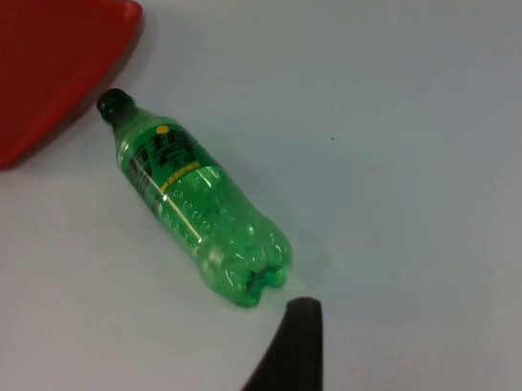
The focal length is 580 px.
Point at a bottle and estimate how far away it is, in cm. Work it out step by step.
Position in the image: (196, 209)
Edges: (159, 221), (219, 164)
Apparent span = √((219 − 159)² + (221 − 164)²) = 83 px
Actual span ≈ 6.2 cm
Depth = focal length × actual span ÷ apparent span = 580 × 6.2 ÷ 83 = 43.3 cm
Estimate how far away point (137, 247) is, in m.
0.465
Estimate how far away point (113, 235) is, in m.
0.473
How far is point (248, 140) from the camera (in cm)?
53.5
